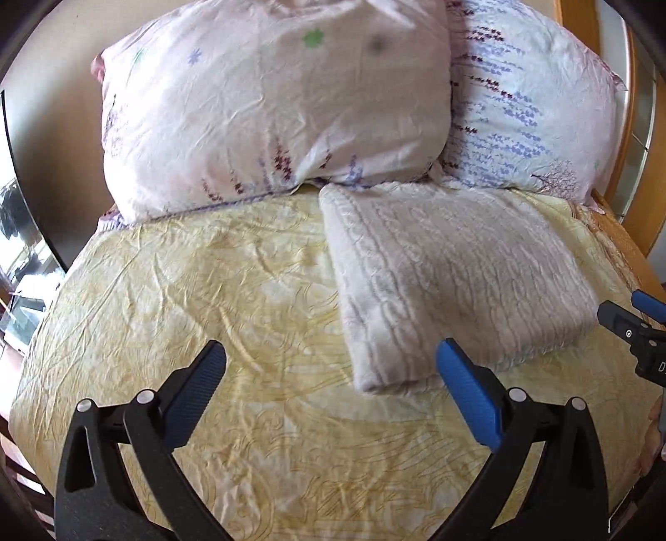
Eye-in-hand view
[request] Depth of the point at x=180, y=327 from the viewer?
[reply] Approximately 19.3 cm
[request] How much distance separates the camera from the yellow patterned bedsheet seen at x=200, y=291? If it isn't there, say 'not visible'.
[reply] Approximately 22.3 cm
